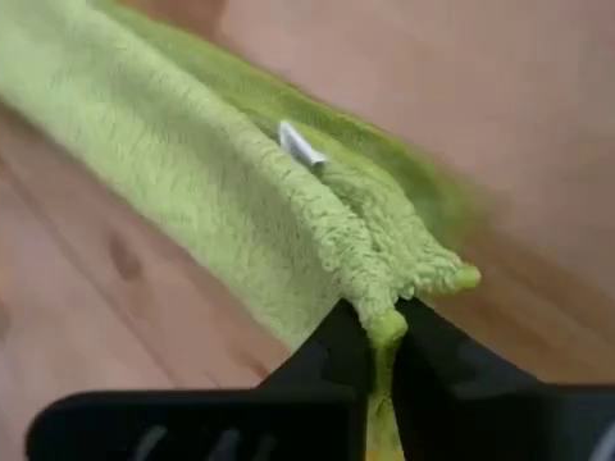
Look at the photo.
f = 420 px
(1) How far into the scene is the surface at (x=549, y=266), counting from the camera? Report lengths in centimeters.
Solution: 10.6 cm
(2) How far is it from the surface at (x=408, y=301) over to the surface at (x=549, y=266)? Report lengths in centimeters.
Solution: 4.5 cm
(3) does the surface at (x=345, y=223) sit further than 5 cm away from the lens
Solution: yes
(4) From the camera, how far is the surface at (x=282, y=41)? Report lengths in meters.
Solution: 0.155 m
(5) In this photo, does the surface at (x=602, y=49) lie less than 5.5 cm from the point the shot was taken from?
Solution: no
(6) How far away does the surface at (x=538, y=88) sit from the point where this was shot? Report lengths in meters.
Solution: 0.105 m
